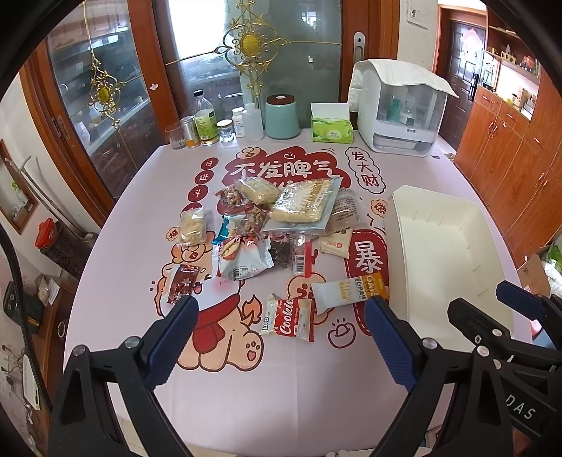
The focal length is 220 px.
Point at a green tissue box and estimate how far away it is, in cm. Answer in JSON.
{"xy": [332, 128], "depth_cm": 57.8}
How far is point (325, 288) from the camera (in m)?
0.327
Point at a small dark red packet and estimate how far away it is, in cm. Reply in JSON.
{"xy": [182, 283], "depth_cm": 34.8}
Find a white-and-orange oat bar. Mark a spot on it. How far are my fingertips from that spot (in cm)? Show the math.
Where the fingertips would meet: pixel (279, 294), depth ≈ 13.1 cm
White-and-orange oat bar: pixel (351, 289), depth ≈ 31.9 cm
Forward = object depth − fingertip depth = 31.9 − 13.1 = 18.8 cm
Right of the fingertips ≈ 11.3 cm
Down from the fingertips ≈ 4.5 cm
Distance = √(forward² + right² + down²) = √(18.8² + 11.3² + 4.5²) = 22.4 cm
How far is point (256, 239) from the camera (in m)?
0.349
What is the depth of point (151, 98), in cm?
55.3
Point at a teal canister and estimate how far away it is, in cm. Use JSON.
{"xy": [281, 116], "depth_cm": 57.6}
